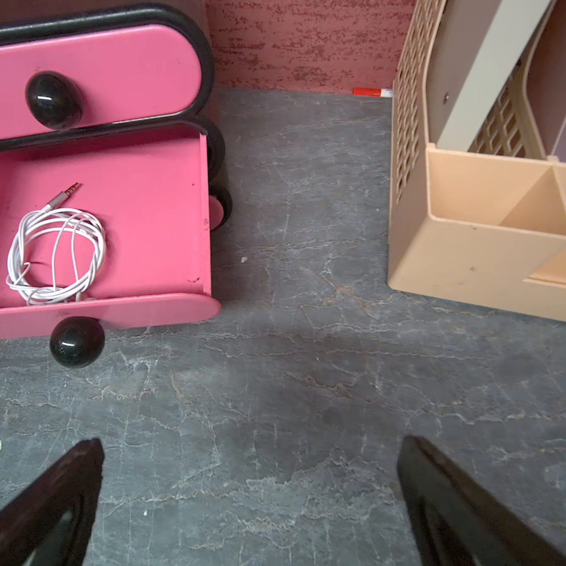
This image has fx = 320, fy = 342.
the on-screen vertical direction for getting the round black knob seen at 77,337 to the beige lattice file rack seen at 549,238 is up
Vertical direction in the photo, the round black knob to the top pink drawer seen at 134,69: up.
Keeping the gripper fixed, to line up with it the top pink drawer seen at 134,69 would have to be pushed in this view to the right.
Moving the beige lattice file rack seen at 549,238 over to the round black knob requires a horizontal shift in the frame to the left.
